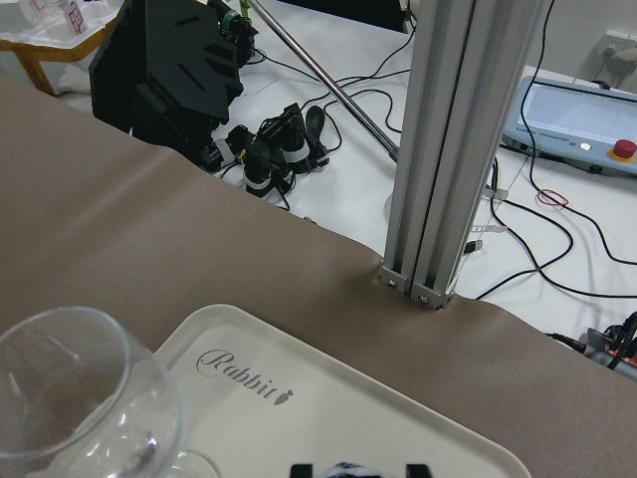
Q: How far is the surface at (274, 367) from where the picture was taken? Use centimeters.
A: About 38.7 centimeters
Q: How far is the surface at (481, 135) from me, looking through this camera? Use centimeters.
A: About 29.1 centimeters
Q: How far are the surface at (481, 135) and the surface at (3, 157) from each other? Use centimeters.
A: About 59.0 centimeters
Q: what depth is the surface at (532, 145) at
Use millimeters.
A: About 706 millimeters
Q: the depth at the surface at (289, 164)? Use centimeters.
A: About 65.2 centimeters
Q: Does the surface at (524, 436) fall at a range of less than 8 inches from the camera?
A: No
